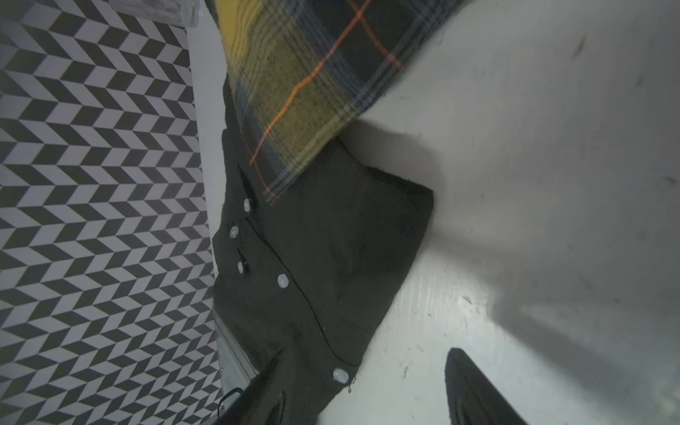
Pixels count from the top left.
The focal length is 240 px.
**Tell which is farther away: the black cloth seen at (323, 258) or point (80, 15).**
point (80, 15)

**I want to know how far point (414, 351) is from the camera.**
13 cm

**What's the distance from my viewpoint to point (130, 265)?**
40 cm

